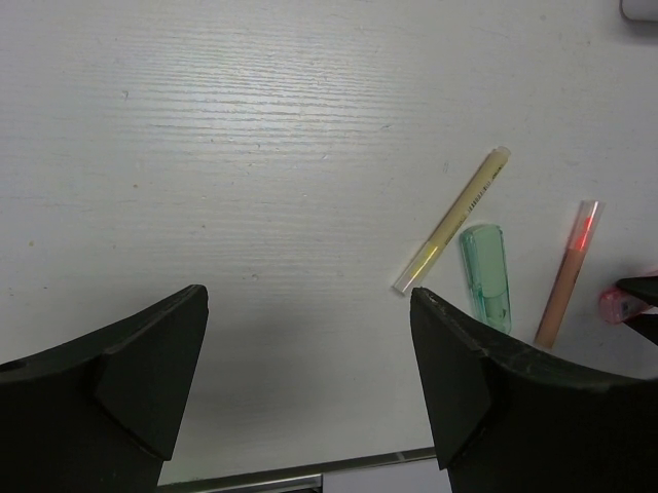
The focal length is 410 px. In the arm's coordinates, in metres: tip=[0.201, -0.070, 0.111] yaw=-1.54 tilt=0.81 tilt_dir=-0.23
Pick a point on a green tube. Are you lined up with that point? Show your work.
Green tube: pixel (486, 276)
Going straight down, the gripper lands at: (269, 259)
Gap right in the image ≈ 0.146 m
Gap up in the image ≈ -0.015 m
Image right, in the arm's axes = (cos(yaw), sin(yaw)) = (cos(-1.54), sin(-1.54)) = (0.031, -1.000)
Image up, in the arm's axes = (-sin(yaw), cos(yaw)) = (1.000, 0.031)
Move = gap right × image right + gap up × image up = 0.146 × (0.031, -1.000) + (-0.015) × (1.000, 0.031) = (-0.010, -0.146) m
New position = tip + move = (0.201, -0.070) + (-0.010, -0.146) = (0.191, -0.216) m
Distance to move = √((-0.010)² + (-0.146)²) = 0.146 m
Lined up (within 0.02 m)? 0.146 ≥ 0.02, so no
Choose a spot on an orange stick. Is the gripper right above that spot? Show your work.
Orange stick: pixel (567, 275)
Going straight down, the gripper lands at: (269, 259)
Gap right in the image ≈ 0.217 m
Gap up in the image ≈ -0.018 m
Image right, in the arm's axes = (cos(yaw), sin(yaw)) = (cos(-1.54), sin(-1.54)) = (0.031, -1.000)
Image up, in the arm's axes = (-sin(yaw), cos(yaw)) = (1.000, 0.031)
Move = gap right × image right + gap up × image up = 0.217 × (0.031, -1.000) + (-0.018) × (1.000, 0.031) = (-0.011, -0.218) m
New position = tip + move = (0.201, -0.070) + (-0.011, -0.218) = (0.190, -0.288) m
Distance to move = √((-0.011)² + (-0.218)²) = 0.218 m
Lined up (within 0.02 m)? 0.218 ≥ 0.02, so no
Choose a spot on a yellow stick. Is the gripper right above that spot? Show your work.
Yellow stick: pixel (453, 219)
Going straight down, the gripper lands at: (269, 259)
Gap right in the image ≈ 0.121 m
Gap up in the image ≈ 0.023 m
Image right, in the arm's axes = (cos(yaw), sin(yaw)) = (cos(-1.54), sin(-1.54)) = (0.031, -1.000)
Image up, in the arm's axes = (-sin(yaw), cos(yaw)) = (1.000, 0.031)
Move = gap right × image right + gap up × image up = 0.121 × (0.031, -1.000) + 0.023 × (1.000, 0.031) = (0.027, -0.120) m
New position = tip + move = (0.201, -0.070) + (0.027, -0.120) = (0.228, -0.190) m
Distance to move = √(0.027² + (-0.120)²) = 0.123 m
Lined up (within 0.02 m)? 0.123 ≥ 0.02, so no
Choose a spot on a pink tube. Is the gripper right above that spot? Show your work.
Pink tube: pixel (616, 304)
Going straight down, the gripper lands at: (269, 259)
Gap right in the image ≈ 0.260 m
Gap up in the image ≈ -0.041 m
Image right, in the arm's axes = (cos(yaw), sin(yaw)) = (cos(-1.54), sin(-1.54)) = (0.031, -1.000)
Image up, in the arm's axes = (-sin(yaw), cos(yaw)) = (1.000, 0.031)
Move = gap right × image right + gap up × image up = 0.260 × (0.031, -1.000) + (-0.041) × (1.000, 0.031) = (-0.033, -0.261) m
New position = tip + move = (0.201, -0.070) + (-0.033, -0.261) = (0.168, -0.331) m
Distance to move = √((-0.033)² + (-0.261)²) = 0.263 m
Lined up (within 0.02 m)? 0.263 ≥ 0.02, so no
